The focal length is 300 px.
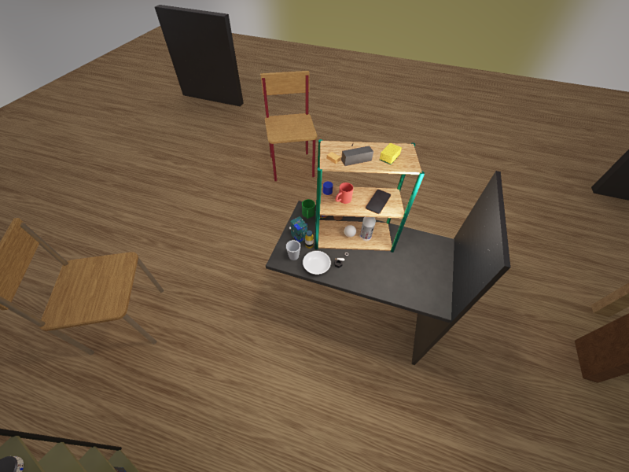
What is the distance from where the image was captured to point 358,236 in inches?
66.20

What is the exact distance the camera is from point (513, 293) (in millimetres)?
2243

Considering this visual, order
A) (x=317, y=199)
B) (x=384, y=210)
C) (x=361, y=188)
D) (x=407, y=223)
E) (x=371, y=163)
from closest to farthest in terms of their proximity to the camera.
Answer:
(x=371, y=163) < (x=317, y=199) < (x=384, y=210) < (x=361, y=188) < (x=407, y=223)

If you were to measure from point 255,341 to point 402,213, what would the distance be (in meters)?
1.265

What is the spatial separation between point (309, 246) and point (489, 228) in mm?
846

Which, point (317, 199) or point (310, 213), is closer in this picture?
point (317, 199)

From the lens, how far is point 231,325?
6.699ft

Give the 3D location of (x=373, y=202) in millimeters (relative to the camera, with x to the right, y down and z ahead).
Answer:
(286, -163, 1464)

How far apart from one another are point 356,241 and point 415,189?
492 millimetres

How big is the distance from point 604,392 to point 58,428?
3193 mm

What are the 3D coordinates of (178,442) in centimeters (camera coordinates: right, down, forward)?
(-73.7, 112.2, 162.7)

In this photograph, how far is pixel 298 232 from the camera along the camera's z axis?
157.6cm

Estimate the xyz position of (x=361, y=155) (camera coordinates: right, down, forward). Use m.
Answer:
(0.189, -0.326, 1.210)

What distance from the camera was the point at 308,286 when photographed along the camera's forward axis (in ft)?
7.347

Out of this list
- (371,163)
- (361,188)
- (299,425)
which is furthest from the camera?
(299,425)

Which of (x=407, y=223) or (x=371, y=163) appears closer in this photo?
(x=371, y=163)

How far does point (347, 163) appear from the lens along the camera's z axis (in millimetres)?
1219

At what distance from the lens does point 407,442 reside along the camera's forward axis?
1.649m

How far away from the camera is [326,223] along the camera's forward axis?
5.692 ft

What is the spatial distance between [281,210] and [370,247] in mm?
1278

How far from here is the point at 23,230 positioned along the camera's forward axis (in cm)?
151.0

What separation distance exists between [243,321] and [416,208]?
1805mm

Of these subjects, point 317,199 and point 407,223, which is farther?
point 407,223
